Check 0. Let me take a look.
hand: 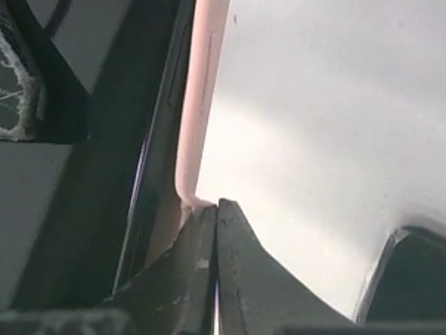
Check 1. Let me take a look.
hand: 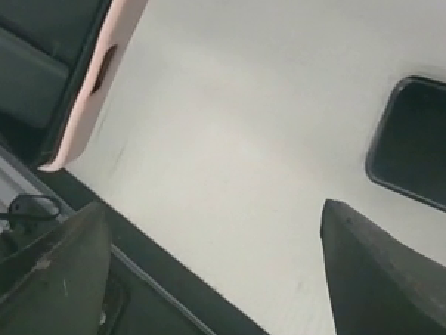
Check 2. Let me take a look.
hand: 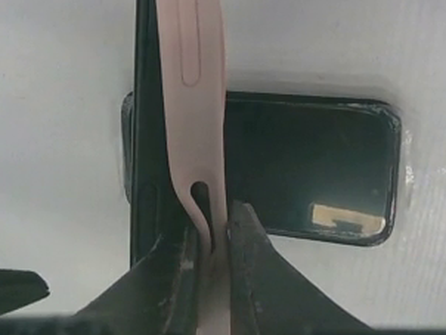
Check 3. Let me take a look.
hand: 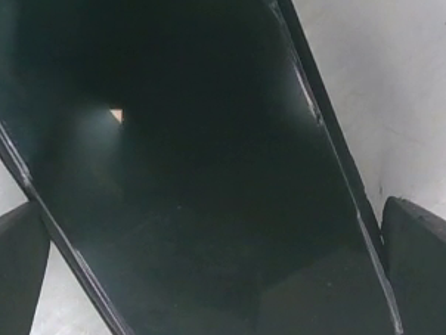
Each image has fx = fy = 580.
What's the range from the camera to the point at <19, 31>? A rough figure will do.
5 inches
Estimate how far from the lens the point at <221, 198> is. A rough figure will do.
6 inches
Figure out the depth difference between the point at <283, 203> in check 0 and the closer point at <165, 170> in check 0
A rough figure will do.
10 inches
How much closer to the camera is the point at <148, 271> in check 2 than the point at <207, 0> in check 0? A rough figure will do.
1 inch
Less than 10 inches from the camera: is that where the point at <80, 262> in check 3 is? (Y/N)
Y
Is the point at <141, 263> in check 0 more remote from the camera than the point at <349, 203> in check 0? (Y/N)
N
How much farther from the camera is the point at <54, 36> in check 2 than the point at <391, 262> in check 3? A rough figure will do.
8 inches
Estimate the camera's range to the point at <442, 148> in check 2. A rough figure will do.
11 inches
